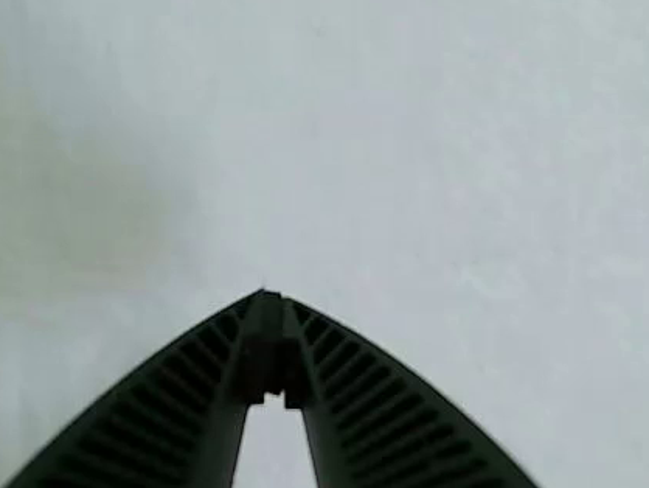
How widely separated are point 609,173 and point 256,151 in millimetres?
81

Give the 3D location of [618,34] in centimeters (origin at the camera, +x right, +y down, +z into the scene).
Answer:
(6.6, -4.7, 15.6)

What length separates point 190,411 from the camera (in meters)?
0.101

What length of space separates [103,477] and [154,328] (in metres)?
0.085

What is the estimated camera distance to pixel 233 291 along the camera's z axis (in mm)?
169

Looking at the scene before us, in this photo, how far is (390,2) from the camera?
156 millimetres

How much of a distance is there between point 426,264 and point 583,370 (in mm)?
45

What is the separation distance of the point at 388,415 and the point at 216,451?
0.024 m

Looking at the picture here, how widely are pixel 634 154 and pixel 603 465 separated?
2.94 inches

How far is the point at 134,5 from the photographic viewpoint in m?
0.158

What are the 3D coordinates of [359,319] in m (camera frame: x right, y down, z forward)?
(0.008, 0.018, 0.169)

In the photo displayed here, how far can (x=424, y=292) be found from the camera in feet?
0.549

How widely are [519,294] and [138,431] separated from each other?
0.333 feet

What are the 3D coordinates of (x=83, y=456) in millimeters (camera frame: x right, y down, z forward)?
(-31, 27, 91)

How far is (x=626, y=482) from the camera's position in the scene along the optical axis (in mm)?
173

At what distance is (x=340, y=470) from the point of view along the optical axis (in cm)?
9.0

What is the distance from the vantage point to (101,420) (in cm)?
9.6

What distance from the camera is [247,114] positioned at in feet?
0.531
